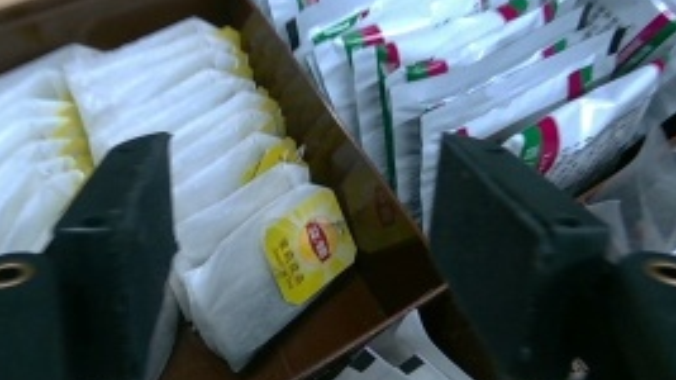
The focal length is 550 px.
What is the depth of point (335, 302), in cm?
18.5
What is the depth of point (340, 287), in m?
0.187
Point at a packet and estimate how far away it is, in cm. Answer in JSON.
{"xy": [274, 262], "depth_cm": 16.6}
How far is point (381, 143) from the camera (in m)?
0.178
